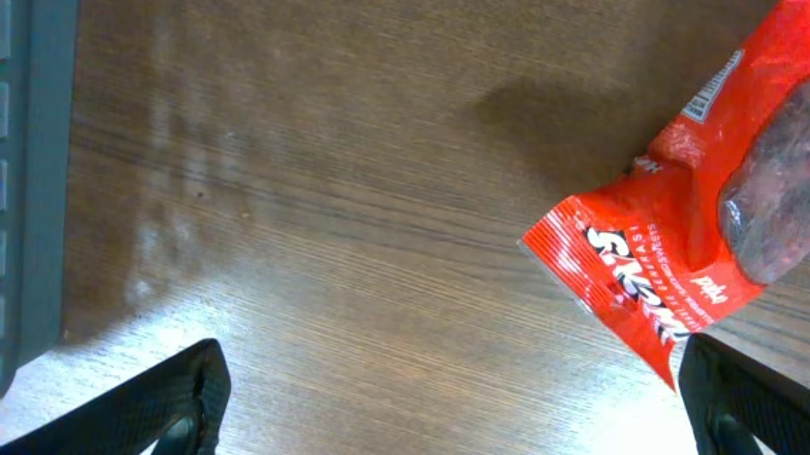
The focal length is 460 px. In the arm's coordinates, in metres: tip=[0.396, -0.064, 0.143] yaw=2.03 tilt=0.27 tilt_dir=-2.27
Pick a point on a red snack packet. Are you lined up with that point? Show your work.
Red snack packet: pixel (666, 246)
Where the gripper would land: (488, 204)
Offset right in the picture ≈ 0.073 m
Offset up in the picture ≈ -0.001 m
Picture right, in the arm's axes = (cos(yaw), sin(yaw)) = (cos(2.03), sin(2.03)) = (-0.443, 0.896)
Picture up, in the arm's axes = (-sin(yaw), cos(yaw)) = (-0.896, -0.443)
Move = offset right × picture right + offset up × picture up = 0.073 × (-0.443, 0.896) + (-0.001) × (-0.896, -0.443) = (-0.031, 0.066) m
Goal = tip + move = (0.396, -0.064) + (-0.031, 0.066) = (0.365, 0.002) m
Length of the move = √((-0.031)² + 0.066²) = 0.073 m
Lined up (within 0.02 m)? 0.073 ≥ 0.02, so no
